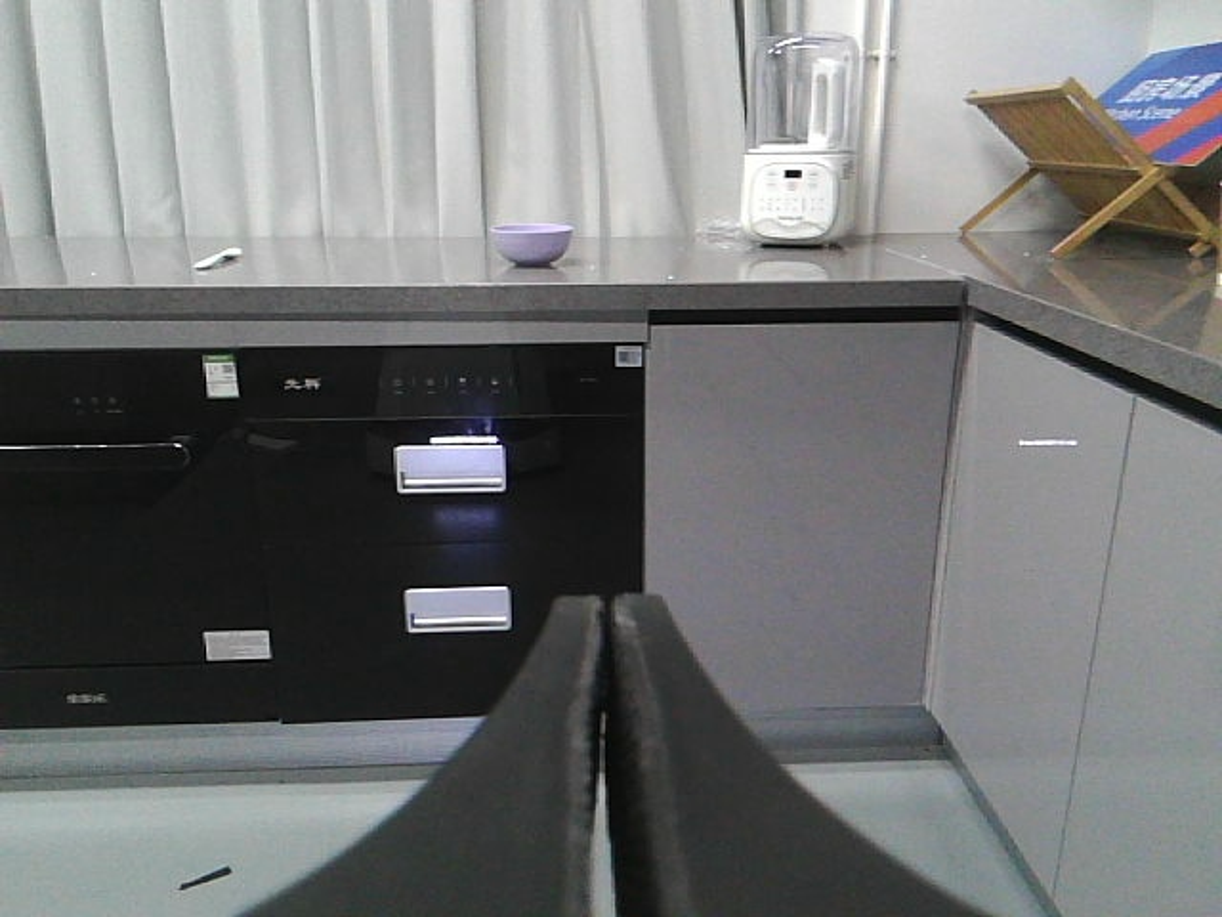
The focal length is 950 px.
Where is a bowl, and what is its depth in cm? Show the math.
Location: (531, 241)
Edges: (493, 245), (568, 245)
Size in pixels = 568 - 493 = 75 px
Physical size: about 11.6 cm
Depth = focal length * physical size / size in pixels = 950 * 11.6 / 75 = 146.9 cm
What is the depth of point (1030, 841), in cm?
121.0
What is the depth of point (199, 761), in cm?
157.9
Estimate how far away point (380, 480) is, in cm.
143.4
